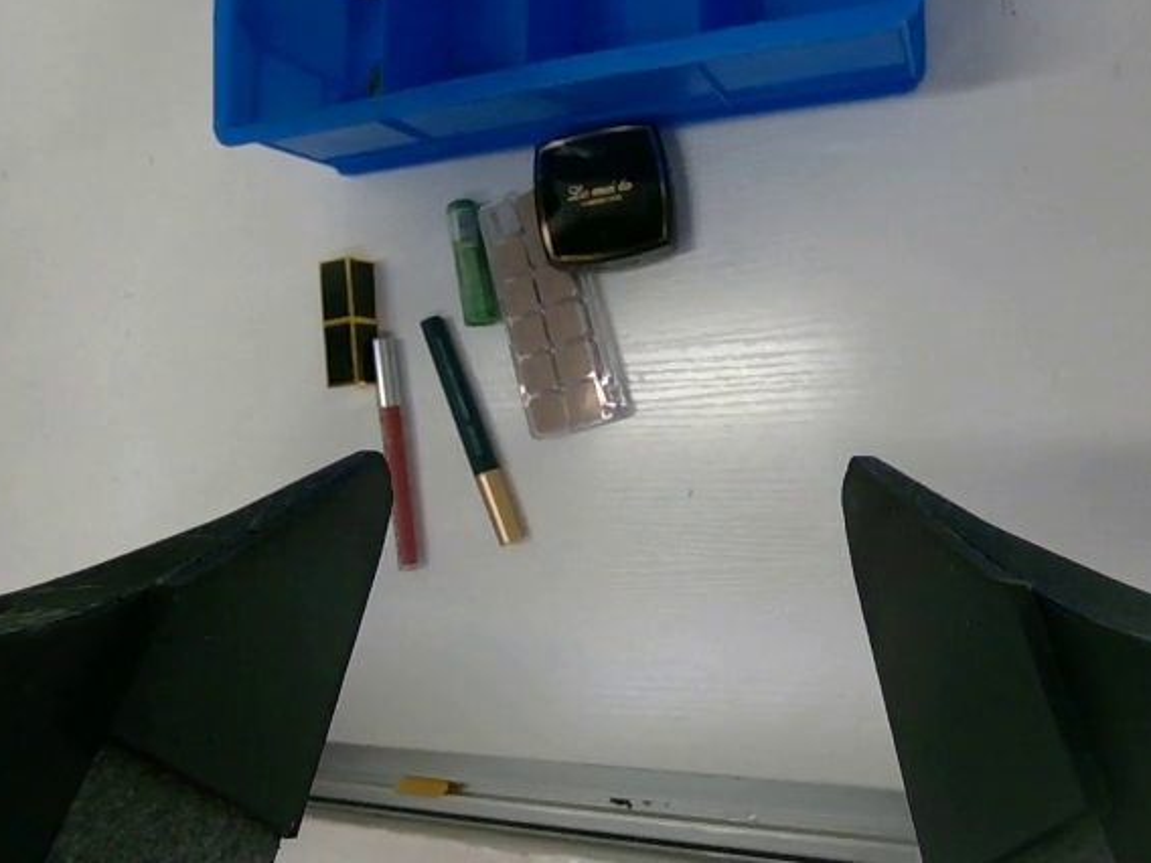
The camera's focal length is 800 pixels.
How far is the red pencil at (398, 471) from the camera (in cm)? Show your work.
Real size ~ 13.1 cm
Endpoints: (384, 336), (408, 568)
Size in pixels = sqrt((408 - 384)**2 + (568 - 336)**2) = 233 px
Depth = focal length * real size / size in pixels = 800 * 13.1 / 233 = 45.0 cm
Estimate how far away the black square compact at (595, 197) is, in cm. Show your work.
Real size ~ 6.6 cm
Endpoints: (538, 206), (670, 187)
Size in pixels = sqrt((670 - 538)**2 + (206 - 187)**2) = 133 px
Depth = focal length * real size / size in pixels = 800 * 6.6 / 133 = 39.7 cm
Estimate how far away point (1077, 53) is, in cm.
32.6
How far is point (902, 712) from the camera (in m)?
0.116
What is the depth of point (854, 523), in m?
0.143
